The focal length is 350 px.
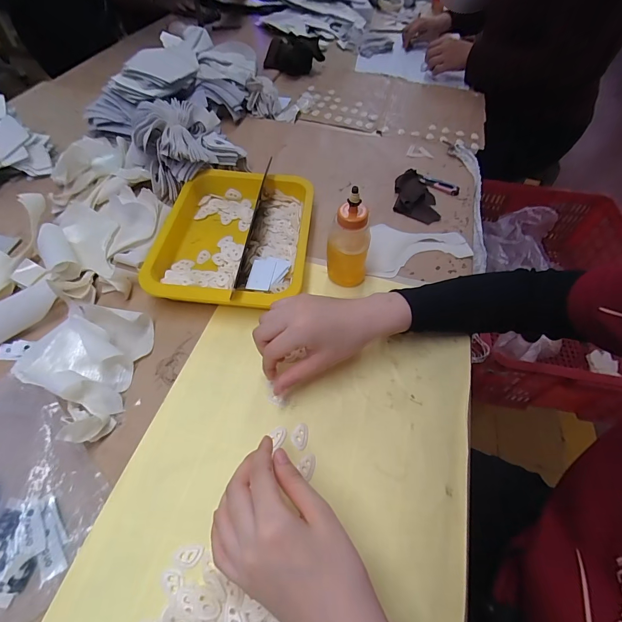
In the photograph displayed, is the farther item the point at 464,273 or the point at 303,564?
the point at 464,273

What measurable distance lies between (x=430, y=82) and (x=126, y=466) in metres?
1.085

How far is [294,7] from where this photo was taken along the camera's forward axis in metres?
1.174

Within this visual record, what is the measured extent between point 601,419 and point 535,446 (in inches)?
16.05

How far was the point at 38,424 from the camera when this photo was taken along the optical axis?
1.056 feet

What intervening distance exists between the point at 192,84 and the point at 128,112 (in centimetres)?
12.8

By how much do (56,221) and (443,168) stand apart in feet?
2.095

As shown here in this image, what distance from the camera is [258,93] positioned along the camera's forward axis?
69.9 centimetres

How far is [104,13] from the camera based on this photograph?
0.909 meters

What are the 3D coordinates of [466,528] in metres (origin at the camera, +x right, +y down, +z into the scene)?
(0.139, 0.194, 0.310)

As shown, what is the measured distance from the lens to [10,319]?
391 millimetres

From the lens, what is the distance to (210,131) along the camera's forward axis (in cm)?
55.5

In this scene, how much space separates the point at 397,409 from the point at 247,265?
0.253m

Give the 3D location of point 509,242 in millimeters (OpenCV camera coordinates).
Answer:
(484, -167, 847)

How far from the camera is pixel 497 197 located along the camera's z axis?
96.8 centimetres

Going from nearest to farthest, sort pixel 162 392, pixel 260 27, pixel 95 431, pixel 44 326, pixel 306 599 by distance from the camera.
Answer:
pixel 306 599
pixel 95 431
pixel 162 392
pixel 44 326
pixel 260 27

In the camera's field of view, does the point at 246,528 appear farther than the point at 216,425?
No

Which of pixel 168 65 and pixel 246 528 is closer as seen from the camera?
pixel 246 528

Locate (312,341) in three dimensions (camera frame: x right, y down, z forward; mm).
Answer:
(1, 29, 332)

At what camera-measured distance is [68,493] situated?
0.304m

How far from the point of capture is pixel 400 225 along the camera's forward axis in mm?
537

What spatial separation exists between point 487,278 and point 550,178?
3.058ft

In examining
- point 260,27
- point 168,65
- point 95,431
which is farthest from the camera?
point 260,27
